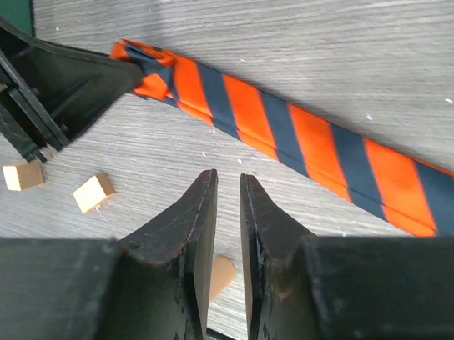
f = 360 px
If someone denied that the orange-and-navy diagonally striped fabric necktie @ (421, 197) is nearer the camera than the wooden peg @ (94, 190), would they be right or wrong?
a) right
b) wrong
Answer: b)
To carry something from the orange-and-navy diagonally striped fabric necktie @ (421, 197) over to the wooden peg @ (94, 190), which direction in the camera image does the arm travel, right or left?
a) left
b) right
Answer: a)
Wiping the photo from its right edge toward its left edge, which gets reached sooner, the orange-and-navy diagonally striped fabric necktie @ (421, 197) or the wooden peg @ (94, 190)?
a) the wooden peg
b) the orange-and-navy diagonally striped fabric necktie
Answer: b)
